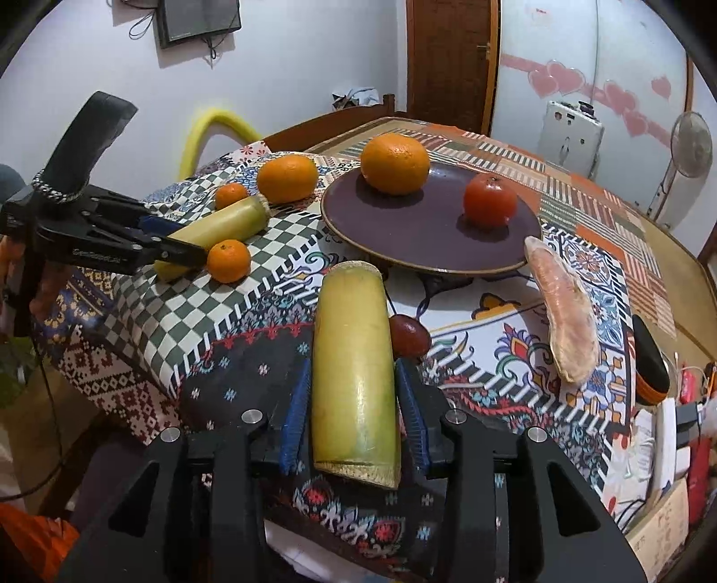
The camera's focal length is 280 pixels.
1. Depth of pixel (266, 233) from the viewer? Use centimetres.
24.0 centimetres.
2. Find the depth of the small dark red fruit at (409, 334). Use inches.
5.7 inches.
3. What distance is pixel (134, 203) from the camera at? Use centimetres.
18.4 centimetres.
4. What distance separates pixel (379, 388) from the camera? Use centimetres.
10.5 centimetres.
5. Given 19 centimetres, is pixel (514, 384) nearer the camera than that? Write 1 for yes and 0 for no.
1
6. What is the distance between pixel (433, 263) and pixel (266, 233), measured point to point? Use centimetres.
15.0 centimetres.
